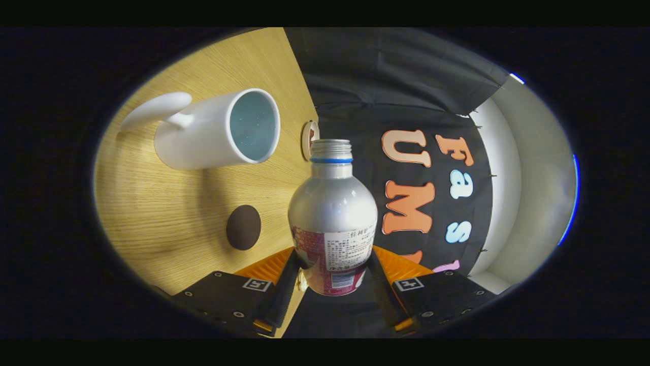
I need the width of the bottle.
about 6 centimetres
Looking at this photo, what's the depth of the bottle?
about 10 centimetres
